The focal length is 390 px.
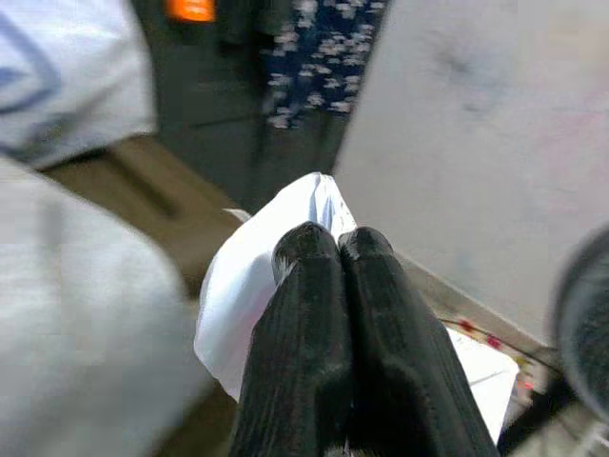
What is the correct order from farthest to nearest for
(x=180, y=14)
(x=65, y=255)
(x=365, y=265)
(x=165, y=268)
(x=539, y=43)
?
(x=539, y=43), (x=180, y=14), (x=165, y=268), (x=65, y=255), (x=365, y=265)

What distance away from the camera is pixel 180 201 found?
262 mm

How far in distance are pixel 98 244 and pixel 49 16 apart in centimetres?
14.4

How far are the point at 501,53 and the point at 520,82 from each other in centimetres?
9.0

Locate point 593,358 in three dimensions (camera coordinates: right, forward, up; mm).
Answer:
(298, 398, -136)

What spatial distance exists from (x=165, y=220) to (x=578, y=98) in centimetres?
107.3

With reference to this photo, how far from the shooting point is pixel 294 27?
2.392ft

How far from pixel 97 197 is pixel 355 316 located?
0.770 ft

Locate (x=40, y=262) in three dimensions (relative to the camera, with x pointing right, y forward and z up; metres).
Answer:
(-0.104, 0.154, -0.014)

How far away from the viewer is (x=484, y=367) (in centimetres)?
11.2

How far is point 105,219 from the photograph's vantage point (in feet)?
0.662

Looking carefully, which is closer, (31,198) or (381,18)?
(31,198)

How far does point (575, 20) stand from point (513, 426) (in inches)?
35.15

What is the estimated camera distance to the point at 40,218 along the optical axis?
0.172 meters

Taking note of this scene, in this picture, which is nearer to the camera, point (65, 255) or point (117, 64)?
point (65, 255)

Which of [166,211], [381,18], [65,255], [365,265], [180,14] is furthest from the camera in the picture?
[381,18]

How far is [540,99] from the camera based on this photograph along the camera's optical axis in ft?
3.251

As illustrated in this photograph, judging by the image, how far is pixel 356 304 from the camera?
69 millimetres

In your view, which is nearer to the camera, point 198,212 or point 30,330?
point 30,330

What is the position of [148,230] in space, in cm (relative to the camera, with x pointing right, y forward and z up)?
(-9.2, 23.3, -0.3)

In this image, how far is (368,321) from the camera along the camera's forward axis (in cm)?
6.3

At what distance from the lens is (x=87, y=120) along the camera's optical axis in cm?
25.2

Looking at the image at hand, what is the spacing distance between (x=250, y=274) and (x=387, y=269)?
0.044 m
